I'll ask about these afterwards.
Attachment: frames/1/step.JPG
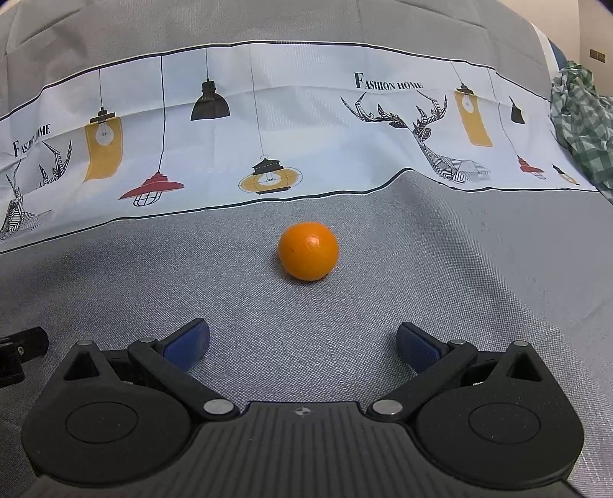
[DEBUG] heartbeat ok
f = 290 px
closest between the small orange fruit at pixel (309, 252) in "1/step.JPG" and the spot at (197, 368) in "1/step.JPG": the spot at (197, 368) in "1/step.JPG"
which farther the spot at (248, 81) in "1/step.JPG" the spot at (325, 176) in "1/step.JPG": the spot at (248, 81) in "1/step.JPG"
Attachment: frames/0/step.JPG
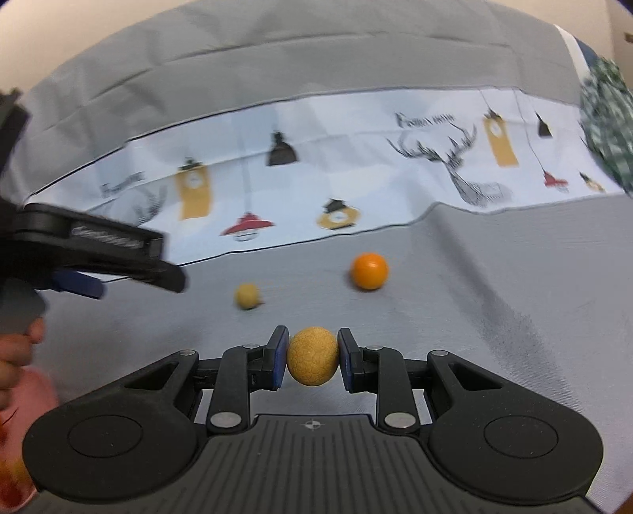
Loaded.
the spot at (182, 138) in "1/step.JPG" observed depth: 13.8 inches
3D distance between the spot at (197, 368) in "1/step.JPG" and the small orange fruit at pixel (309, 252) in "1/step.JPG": 3.7 inches
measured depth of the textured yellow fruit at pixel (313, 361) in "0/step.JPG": 4.7 inches
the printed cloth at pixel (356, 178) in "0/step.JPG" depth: 19.3 inches
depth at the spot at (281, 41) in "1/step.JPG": 14.0 inches
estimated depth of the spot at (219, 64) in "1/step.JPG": 13.5 inches
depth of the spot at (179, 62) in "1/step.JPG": 12.7 inches
